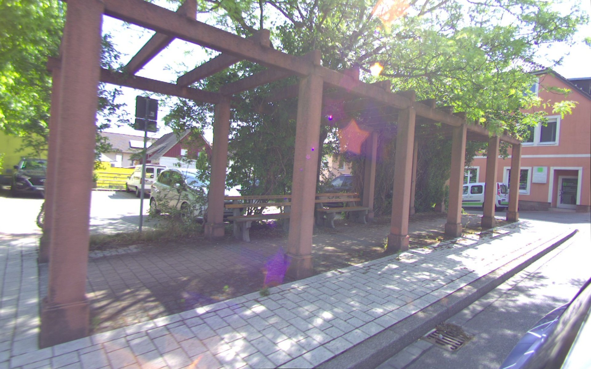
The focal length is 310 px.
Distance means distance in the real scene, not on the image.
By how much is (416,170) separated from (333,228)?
5542 millimetres

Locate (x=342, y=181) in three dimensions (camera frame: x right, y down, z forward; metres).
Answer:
(1.57, 0.02, 9.49)

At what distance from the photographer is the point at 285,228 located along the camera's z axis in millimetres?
7313

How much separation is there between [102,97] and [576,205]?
81.8 feet

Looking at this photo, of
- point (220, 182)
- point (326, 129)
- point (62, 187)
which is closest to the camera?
point (220, 182)

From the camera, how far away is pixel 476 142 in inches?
444

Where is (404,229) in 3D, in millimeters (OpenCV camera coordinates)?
(2965, 1227, 8024)

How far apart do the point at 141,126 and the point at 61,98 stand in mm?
1720

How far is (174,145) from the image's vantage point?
5852 mm

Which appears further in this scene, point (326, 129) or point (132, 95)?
point (326, 129)

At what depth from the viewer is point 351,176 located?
9198mm

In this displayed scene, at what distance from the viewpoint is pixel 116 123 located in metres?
5.18

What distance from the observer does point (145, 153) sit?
5953mm

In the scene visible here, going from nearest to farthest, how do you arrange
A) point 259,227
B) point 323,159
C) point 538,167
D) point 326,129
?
point 259,227, point 326,129, point 323,159, point 538,167

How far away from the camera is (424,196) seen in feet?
39.0

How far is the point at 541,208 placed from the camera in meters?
18.6

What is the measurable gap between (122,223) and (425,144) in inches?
397

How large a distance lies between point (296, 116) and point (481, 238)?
5.16m

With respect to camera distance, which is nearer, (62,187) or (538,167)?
(62,187)

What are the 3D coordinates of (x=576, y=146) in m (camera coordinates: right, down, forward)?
(16.27, -1.89, 17.42)

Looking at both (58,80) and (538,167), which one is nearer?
(58,80)

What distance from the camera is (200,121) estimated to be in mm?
6281

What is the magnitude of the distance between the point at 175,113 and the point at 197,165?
110 cm
